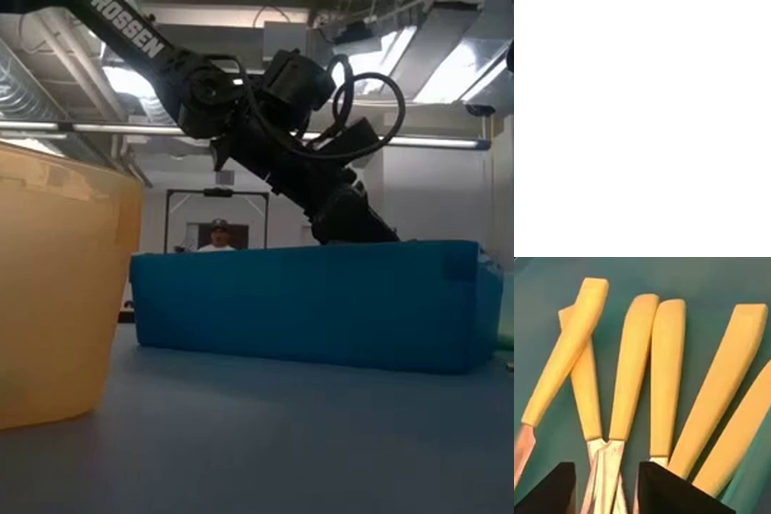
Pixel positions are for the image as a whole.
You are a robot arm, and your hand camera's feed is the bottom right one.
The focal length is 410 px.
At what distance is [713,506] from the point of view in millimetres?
80

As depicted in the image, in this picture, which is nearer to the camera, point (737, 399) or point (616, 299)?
point (737, 399)

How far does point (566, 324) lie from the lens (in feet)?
0.879

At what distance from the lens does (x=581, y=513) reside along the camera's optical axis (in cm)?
20.7

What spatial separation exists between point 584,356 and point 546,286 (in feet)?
0.204

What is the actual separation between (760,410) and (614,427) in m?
0.075

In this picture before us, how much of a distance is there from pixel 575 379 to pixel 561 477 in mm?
166

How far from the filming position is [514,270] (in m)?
0.263

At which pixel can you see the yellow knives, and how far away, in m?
[657,390], 0.233 m

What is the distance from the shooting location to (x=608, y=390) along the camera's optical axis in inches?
9.90

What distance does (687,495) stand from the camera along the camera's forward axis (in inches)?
3.36

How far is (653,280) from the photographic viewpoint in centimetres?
26.8

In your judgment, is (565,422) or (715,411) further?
(565,422)

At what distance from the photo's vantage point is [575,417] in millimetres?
247

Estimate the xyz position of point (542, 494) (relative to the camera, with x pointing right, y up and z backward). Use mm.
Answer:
(-20, -22, -80)

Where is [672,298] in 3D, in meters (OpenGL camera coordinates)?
(0.018, 0.055, -0.272)

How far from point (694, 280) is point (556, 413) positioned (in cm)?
11.5

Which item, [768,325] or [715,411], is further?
[768,325]
